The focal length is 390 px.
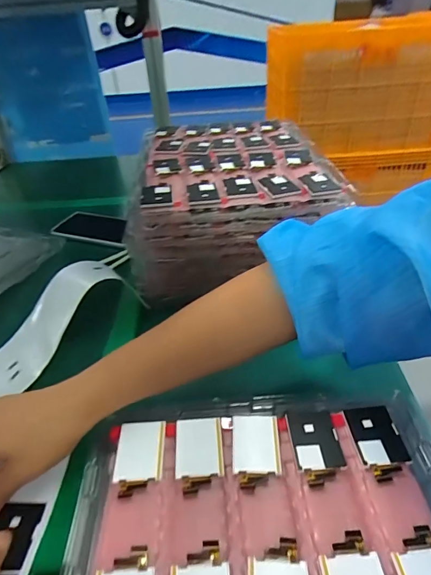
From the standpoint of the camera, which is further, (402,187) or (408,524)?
(402,187)

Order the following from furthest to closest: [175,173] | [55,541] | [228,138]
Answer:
1. [228,138]
2. [175,173]
3. [55,541]

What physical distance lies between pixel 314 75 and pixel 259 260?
0.93 m

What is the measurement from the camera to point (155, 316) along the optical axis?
1.589 ft

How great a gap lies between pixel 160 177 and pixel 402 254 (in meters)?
0.33

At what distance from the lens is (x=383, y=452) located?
0.28m

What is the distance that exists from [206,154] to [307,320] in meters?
0.33

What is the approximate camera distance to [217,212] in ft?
1.39

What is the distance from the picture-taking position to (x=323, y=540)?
0.24 meters

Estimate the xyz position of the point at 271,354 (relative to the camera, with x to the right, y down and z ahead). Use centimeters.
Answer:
(5.0, 6.0, 34.6)

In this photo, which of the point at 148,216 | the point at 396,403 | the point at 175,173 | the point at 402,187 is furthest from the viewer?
the point at 402,187

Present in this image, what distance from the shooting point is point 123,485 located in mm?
273

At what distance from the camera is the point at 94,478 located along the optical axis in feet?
0.94

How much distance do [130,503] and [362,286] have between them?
0.22m

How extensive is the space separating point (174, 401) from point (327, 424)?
127 mm

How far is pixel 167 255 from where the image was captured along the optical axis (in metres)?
0.46

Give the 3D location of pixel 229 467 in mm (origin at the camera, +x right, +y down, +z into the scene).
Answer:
(10, 134, 286)

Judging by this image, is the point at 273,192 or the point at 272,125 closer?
the point at 273,192

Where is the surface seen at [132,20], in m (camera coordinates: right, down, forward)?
(-0.173, -0.555, 0.806)

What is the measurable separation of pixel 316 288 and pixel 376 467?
0.436ft

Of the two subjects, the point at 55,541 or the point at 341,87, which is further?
the point at 341,87

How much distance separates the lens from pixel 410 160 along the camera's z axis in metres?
1.31

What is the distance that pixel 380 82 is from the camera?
44.69 inches
